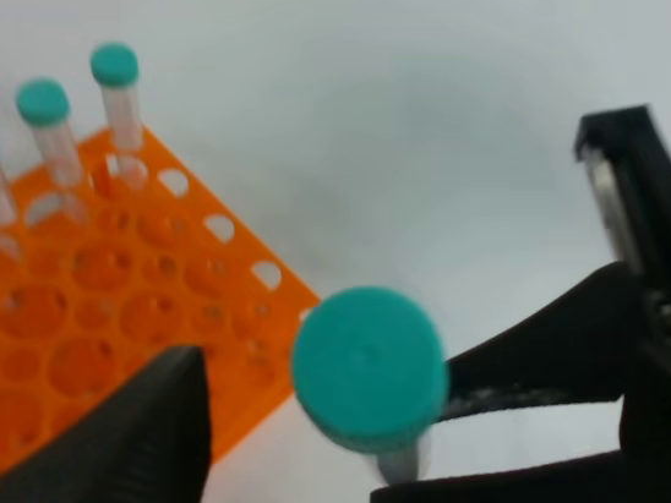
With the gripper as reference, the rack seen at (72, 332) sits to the left.
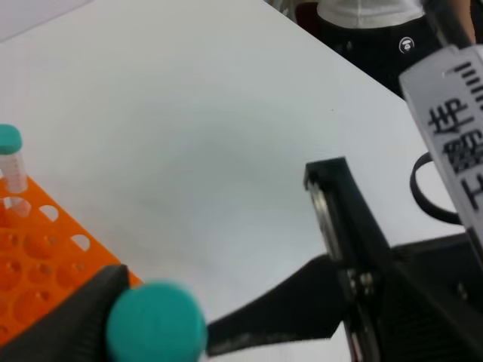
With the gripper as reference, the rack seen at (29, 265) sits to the left.
